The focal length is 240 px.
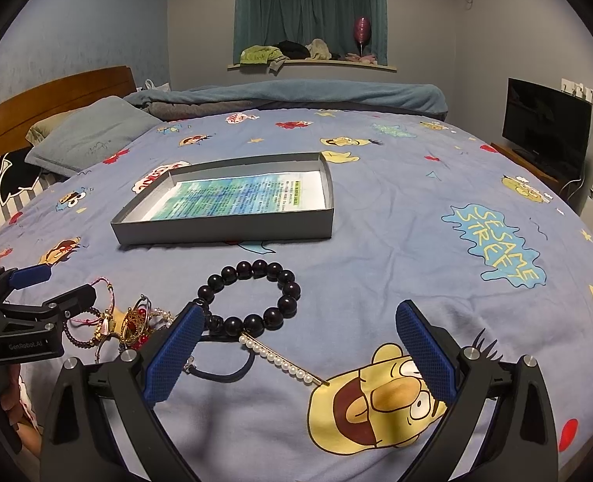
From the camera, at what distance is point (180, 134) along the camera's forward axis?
30.35 inches

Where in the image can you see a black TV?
[545, 123]

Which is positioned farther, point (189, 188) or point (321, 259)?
point (189, 188)

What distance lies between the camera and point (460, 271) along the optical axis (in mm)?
201

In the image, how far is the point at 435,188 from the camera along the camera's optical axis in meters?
0.339

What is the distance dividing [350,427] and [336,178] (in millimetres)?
343

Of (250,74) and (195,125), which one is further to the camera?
(250,74)

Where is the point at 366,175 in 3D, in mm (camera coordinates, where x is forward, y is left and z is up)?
(385, -120, 112)

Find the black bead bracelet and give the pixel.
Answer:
(253, 294)

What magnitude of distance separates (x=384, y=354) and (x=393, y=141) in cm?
58.0

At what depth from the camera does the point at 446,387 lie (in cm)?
5.6

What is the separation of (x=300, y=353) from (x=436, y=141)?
70.8 centimetres

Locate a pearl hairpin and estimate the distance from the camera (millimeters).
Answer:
(281,359), 145 millimeters

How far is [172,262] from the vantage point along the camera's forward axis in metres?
0.240

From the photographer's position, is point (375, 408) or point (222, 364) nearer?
point (375, 408)

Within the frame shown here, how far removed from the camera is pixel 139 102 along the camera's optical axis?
1.029 meters

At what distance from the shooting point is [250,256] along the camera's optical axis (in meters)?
0.240

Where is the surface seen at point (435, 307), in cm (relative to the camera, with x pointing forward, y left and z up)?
(15.8, -10.7, -5.2)

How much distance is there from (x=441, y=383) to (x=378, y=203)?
27.3cm

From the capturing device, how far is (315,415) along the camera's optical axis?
11.7 cm
